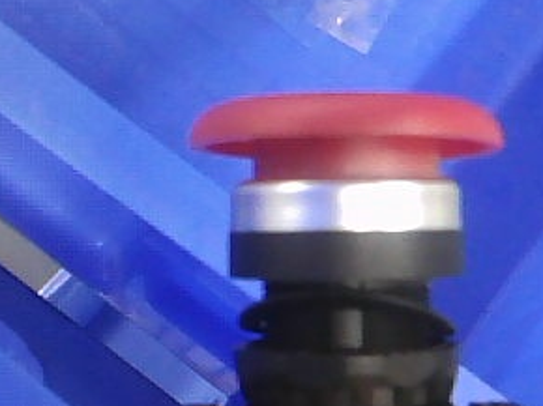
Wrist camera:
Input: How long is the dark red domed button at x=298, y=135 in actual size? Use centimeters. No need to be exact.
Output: About 4 cm, I think.
